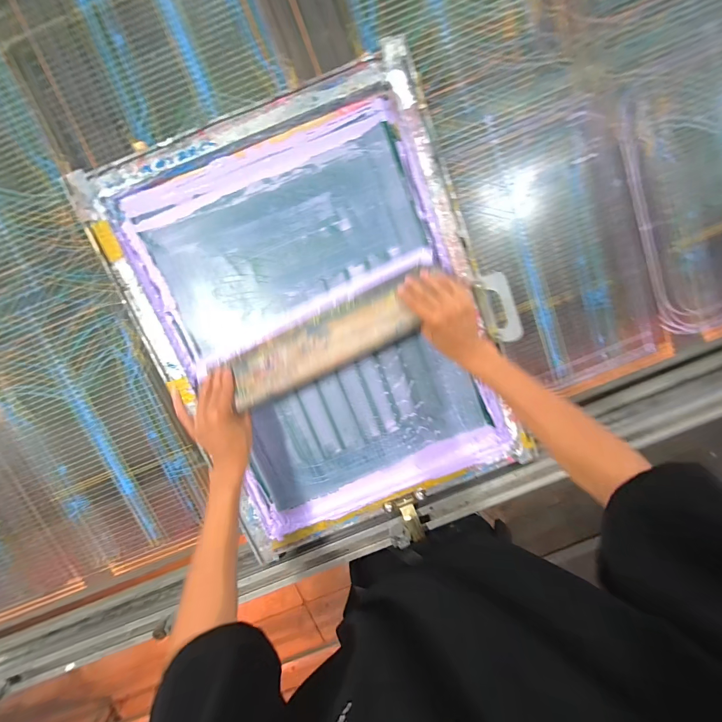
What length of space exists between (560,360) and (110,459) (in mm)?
876

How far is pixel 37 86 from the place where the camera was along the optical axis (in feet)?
1.610

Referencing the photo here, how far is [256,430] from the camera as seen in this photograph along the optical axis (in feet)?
1.895

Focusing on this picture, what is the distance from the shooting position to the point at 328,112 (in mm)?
492

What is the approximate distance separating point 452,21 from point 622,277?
0.530 meters

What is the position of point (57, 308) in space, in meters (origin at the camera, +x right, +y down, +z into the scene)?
(-0.530, -0.092, 0.535)

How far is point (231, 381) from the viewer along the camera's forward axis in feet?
1.659

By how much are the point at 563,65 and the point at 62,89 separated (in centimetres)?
82.4

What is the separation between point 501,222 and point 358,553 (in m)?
0.692

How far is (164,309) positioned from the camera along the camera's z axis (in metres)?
0.534

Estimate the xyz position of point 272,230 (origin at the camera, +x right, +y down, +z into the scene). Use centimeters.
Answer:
(-15.1, -22.4, 52.5)

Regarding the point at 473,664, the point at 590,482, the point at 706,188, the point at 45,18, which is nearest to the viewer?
the point at 473,664

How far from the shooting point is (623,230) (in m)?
0.563

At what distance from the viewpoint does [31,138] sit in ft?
1.641

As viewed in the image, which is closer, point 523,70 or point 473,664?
point 473,664

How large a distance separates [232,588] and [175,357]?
36.5cm

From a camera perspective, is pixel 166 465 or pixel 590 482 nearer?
pixel 590 482

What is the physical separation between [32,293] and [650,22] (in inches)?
45.03

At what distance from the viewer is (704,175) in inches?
22.01

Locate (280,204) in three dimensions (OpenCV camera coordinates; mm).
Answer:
(-135, -263, 515)

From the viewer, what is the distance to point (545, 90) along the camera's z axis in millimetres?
522

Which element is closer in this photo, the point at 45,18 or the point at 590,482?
the point at 590,482

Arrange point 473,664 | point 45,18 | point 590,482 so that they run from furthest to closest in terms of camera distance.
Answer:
point 45,18 → point 590,482 → point 473,664
